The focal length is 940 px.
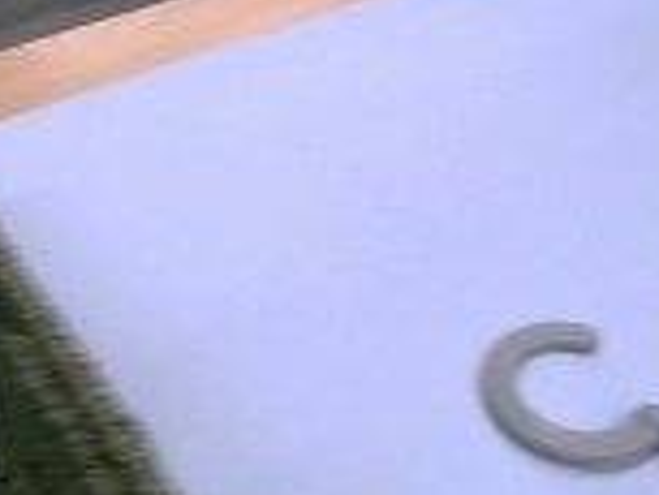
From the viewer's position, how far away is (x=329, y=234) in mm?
396

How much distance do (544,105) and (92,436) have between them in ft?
1.173

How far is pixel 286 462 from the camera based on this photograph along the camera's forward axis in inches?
12.14

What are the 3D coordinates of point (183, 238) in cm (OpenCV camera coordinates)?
(-6.2, -0.4, 38.8)

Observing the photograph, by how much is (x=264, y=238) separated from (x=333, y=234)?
0.029 m

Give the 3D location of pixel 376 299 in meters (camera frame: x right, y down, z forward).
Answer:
(0.018, 0.020, 0.369)

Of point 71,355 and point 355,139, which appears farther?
point 355,139

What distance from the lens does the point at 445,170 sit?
0.436 metres

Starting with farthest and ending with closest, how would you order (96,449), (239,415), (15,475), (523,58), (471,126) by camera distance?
(523,58) > (471,126) > (239,415) > (15,475) > (96,449)

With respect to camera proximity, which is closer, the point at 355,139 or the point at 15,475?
the point at 15,475

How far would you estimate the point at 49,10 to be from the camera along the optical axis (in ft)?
5.639

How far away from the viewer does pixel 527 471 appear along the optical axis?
0.315 meters

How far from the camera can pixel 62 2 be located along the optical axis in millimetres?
1740

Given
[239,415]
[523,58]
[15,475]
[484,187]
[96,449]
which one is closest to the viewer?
[96,449]

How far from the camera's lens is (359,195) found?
0.417 m

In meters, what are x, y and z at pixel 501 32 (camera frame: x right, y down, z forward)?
(0.094, -0.119, 0.534)

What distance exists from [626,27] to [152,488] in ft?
1.516

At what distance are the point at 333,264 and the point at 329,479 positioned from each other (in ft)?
0.341

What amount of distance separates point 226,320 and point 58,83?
8.44 inches

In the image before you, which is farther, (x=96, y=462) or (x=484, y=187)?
(x=484, y=187)

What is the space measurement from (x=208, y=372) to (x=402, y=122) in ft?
0.598

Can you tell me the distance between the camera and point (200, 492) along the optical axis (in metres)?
0.297

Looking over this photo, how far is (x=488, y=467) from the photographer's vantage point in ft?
1.032
